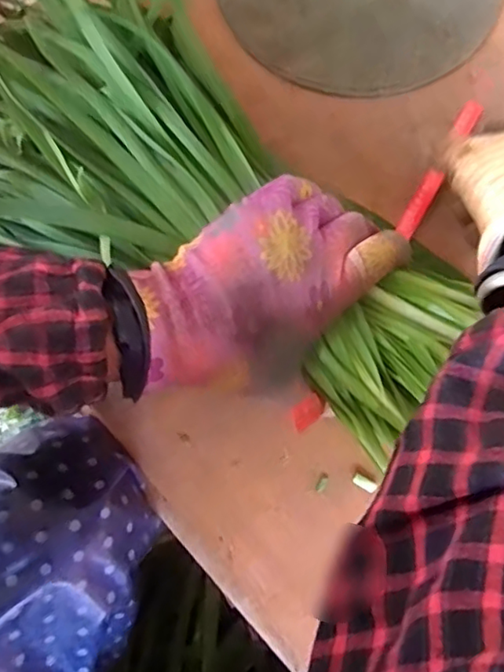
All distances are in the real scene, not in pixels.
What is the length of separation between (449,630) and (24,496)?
0.224 meters

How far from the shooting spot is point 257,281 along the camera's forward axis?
28.3 centimetres

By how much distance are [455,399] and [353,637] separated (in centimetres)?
9.4

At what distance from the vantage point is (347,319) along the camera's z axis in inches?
11.94

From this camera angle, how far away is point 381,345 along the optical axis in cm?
29.7

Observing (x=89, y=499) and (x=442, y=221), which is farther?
(x=442, y=221)

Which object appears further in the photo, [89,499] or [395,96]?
[395,96]

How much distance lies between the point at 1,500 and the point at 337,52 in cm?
34.5

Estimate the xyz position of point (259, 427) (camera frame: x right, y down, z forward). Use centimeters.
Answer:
(0.7, 5.1, 36.5)

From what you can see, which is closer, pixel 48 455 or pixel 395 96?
pixel 48 455

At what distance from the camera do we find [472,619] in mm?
185

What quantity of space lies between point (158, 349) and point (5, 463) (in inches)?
4.86

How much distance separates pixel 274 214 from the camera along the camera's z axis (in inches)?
11.55

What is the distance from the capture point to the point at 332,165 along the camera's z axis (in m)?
0.400

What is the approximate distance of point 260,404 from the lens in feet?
1.196

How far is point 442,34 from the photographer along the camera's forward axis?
0.400 meters

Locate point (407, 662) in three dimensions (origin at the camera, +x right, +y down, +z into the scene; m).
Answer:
(0.050, 0.100, 0.196)

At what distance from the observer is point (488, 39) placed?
395 millimetres

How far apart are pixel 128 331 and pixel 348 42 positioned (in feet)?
0.908

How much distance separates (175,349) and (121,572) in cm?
14.4

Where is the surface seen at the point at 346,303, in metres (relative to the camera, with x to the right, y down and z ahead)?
(0.049, -0.018, 0.294)
